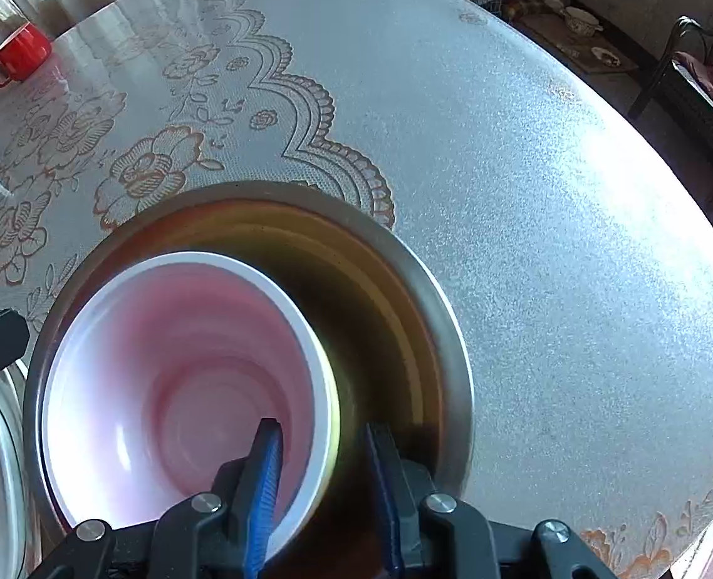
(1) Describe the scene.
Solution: A black gripper with blue-lined fingers reaches over a bowl with a pink inside and a white rim, which sits within a larger metal bowl. They rest on a shiny silvery tablecloth with floral patterns, and a red object stands near the table's far edge. A dark chair and some items on the floor can be seen in the background.
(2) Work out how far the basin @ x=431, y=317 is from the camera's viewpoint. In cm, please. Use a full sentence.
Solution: The depth of the basin @ x=431, y=317 is 11.8 cm.
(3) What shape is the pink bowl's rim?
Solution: Round
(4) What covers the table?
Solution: A silvery tablecloth with a floral pattern
